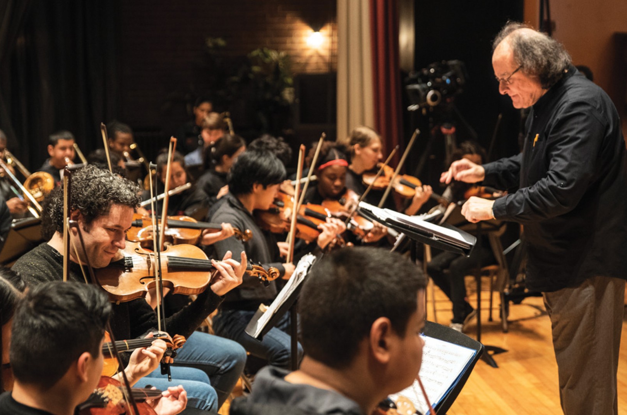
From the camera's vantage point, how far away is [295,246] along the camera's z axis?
3798 mm

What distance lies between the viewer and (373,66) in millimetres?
5887

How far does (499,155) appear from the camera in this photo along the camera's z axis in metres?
5.86

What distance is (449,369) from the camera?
72.8 inches

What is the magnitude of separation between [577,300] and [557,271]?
0.37 feet

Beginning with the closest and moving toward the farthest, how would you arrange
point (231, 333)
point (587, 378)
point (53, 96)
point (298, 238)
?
point (587, 378) < point (231, 333) < point (298, 238) < point (53, 96)

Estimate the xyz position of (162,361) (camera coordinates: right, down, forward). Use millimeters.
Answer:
(-460, 470, 2094)

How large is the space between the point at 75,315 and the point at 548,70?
1.72m

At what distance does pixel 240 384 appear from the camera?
3.63 meters

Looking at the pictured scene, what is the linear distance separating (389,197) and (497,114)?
57.2 inches

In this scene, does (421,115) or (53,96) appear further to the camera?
(53,96)

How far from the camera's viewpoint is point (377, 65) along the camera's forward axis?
5.88 metres

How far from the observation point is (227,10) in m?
8.89

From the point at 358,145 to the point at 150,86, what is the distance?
5.11m

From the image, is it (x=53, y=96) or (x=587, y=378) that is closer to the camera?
(x=587, y=378)

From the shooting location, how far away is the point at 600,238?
7.32ft

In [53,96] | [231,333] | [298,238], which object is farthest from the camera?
[53,96]

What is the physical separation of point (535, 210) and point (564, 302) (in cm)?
36

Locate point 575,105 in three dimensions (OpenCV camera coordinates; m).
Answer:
(0.84, -0.33, 2.21)

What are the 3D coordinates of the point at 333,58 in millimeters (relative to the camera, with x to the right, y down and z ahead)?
(265, -1938, 9025)

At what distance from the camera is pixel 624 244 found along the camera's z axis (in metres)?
2.22

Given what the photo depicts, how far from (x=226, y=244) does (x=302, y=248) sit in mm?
920

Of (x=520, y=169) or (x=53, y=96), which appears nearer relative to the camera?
(x=520, y=169)
